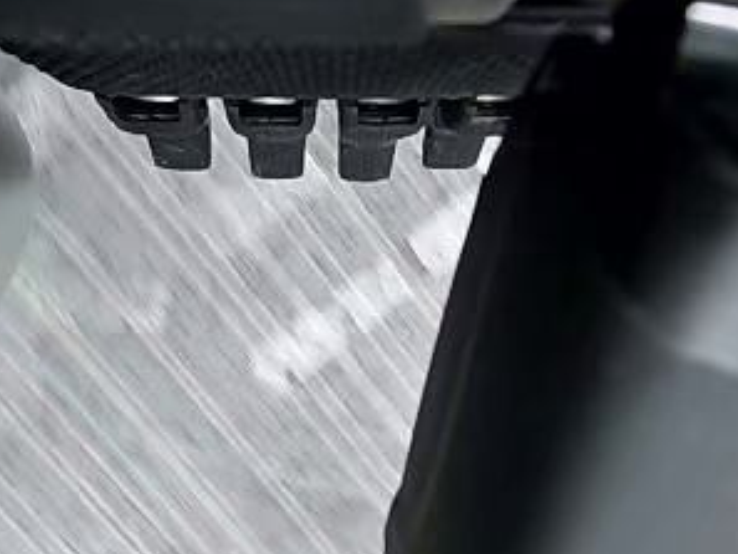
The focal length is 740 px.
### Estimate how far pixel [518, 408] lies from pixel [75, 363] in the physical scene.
That's roughly 57.0 cm.

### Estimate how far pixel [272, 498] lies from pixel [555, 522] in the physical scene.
That's roughly 60.9 cm.

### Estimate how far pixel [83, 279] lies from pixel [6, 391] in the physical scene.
That's roughly 10.5 cm.

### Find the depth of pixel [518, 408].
It's 5.6 cm away.

